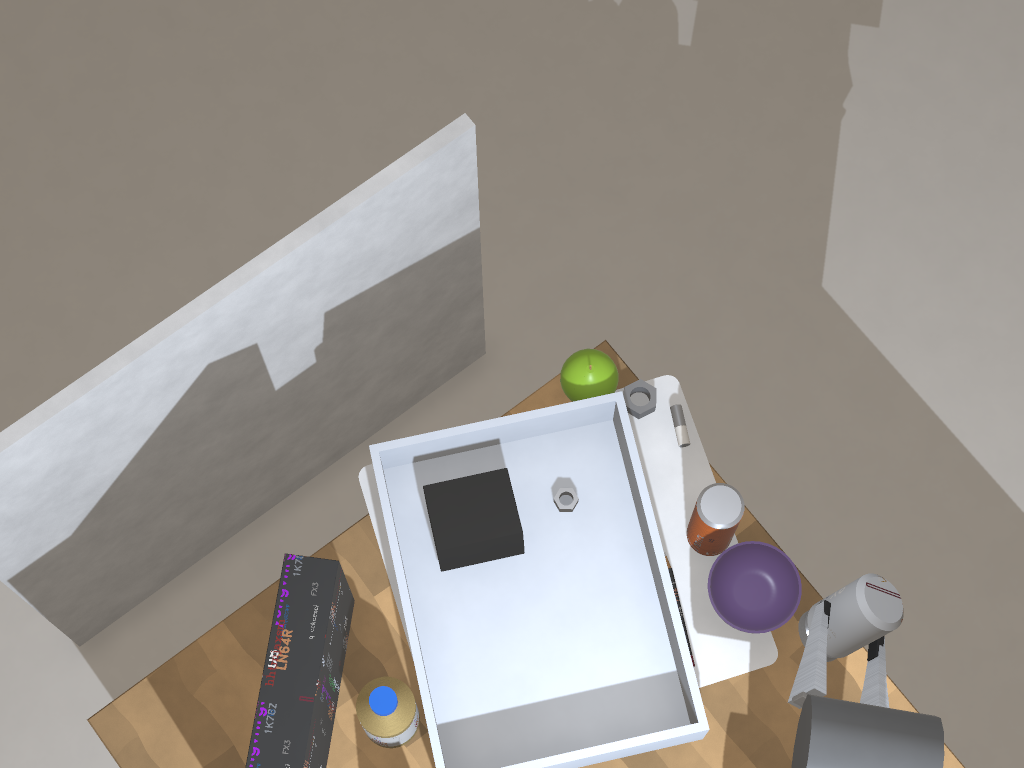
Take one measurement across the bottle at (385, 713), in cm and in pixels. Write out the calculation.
Actual size ≈ 6.3 cm
Endpoints: (362, 725), (414, 699)
Size in the image = √((414 - 362)² + (725 - 699)²) = 58 px
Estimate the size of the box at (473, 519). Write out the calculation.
Actual size ≈ 10.0 cm
Endpoints: (431, 528), (517, 510)
Size in the image = √((517 - 431)² + (528 - 510)²) = 88 px
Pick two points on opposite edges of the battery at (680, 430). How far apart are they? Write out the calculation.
Actual size ≈ 5.1 cm
Endpoints: (675, 405), (684, 446)
Size in the image = √((684 - 675)² + (446 - 405)²) = 42 px
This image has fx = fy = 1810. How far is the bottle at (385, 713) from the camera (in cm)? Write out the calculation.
Depth = focal length · actual size / size in the image = 1810 · 6.3 / 58 = 196.6 cm
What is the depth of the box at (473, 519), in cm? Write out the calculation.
Depth = focal length · actual size / size in the image = 1810 · 10.0 / 88 = 205.7 cm
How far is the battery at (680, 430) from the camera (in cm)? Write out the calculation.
Depth = focal length · actual size / size in the image = 1810 · 5.1 / 42 = 219.8 cm
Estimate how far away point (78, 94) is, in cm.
305.7
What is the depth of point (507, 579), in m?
2.11
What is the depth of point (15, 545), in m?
2.27
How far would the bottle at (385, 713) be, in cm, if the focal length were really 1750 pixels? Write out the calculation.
Depth = focal length · actual size / size in the image = 1750 · 6.3 / 58 = 190.1 cm
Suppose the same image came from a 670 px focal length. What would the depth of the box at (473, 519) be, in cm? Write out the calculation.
Depth = focal length · actual size / size in the image = 670 · 10.0 / 88 = 76.1 cm
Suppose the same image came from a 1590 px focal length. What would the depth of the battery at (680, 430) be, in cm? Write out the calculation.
Depth = focal length · actual size / size in the image = 1590 · 5.1 / 42 = 193.1 cm
